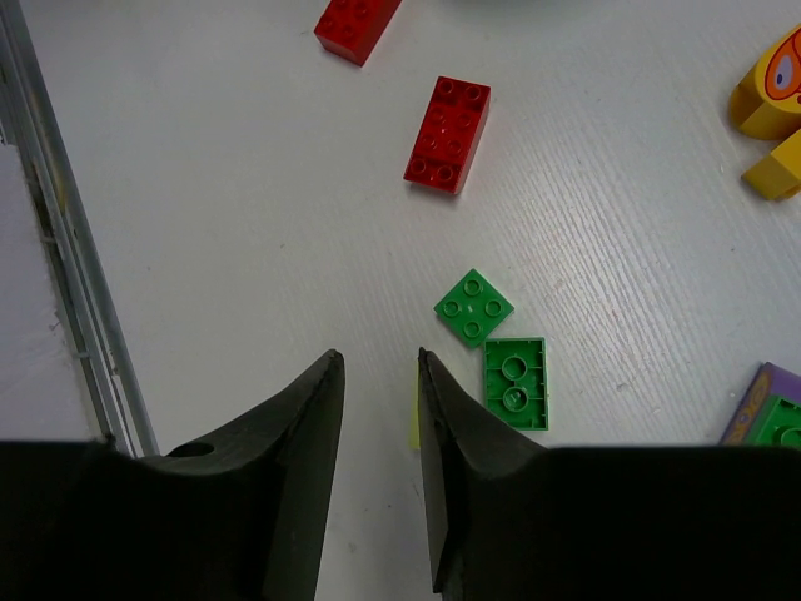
> If a detector's box for the green plastic brick at (473, 307) landed squarely on the lime green lego at (777, 428), is the box displaced to the left or right of where it belongs?
a) left
b) right
b
> If the two objects switched spots, which would shift left in the camera's view, the green plastic brick at (473, 307) or the lime green lego at (777, 428)?
a) the lime green lego
b) the green plastic brick
a
